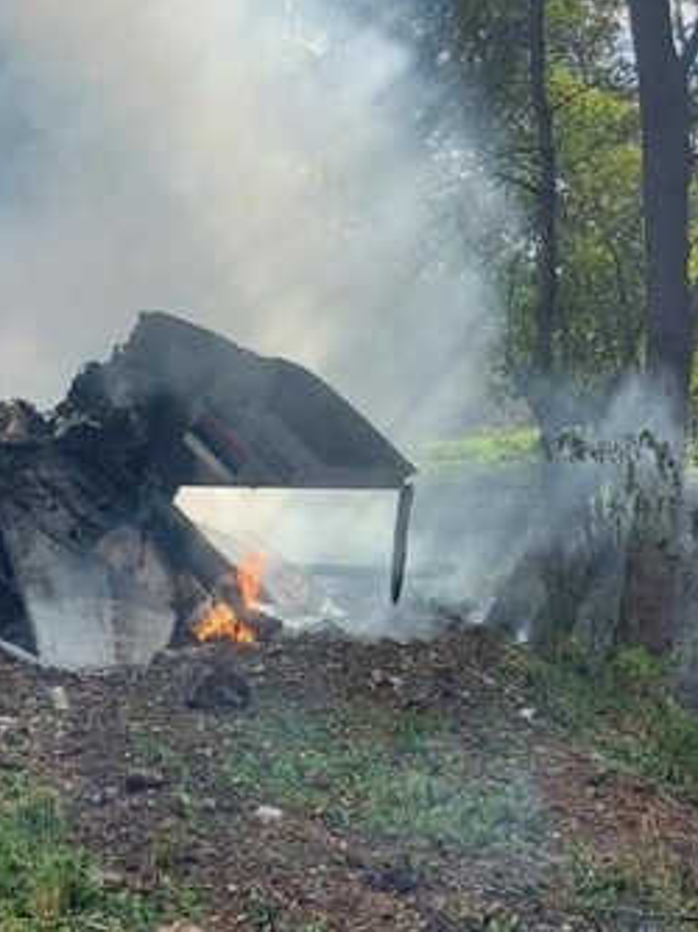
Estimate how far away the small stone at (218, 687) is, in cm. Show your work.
Edges: (185, 692), (252, 692)
True size ≈ 27.9 cm
Apparent size = 252 - 185 = 67 px
Focal length ≈ 1340 px
Distance = focal length · true size / apparent size = 1340 · 27.9 / 67 = 558.0 cm
